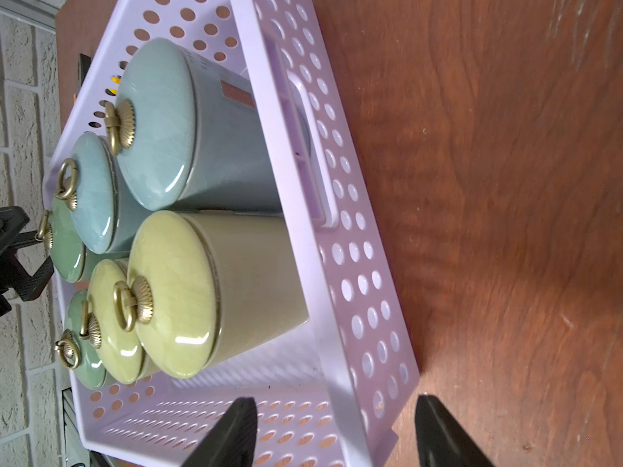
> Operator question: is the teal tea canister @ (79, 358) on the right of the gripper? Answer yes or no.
No
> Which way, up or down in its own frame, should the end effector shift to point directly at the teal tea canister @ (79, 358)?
Down
